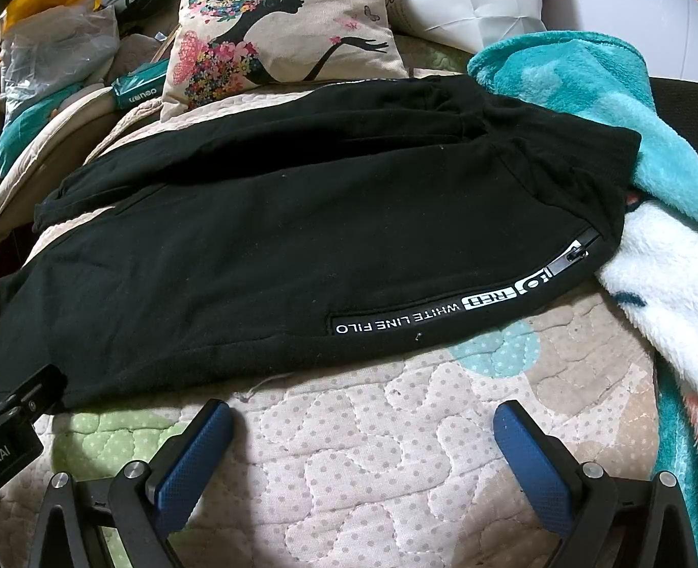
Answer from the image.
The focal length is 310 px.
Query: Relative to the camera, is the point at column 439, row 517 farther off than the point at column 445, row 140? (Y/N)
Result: N.
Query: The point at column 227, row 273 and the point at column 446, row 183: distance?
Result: The point at column 227, row 273 and the point at column 446, row 183 sit about 0.135 m from each other.
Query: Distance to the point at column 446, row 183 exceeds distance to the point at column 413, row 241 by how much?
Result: The depth of the point at column 446, row 183 exceeds that of the point at column 413, row 241 by 0.025 m.
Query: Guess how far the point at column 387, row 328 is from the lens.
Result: From where the picture was taken, the point at column 387, row 328 is about 0.124 m away.
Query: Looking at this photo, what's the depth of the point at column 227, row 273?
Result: From the viewpoint of this photo, the point at column 227, row 273 is 0.148 m away.
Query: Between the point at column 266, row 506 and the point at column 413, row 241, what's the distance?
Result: The Euclidean distance from the point at column 266, row 506 to the point at column 413, row 241 measures 0.132 m.
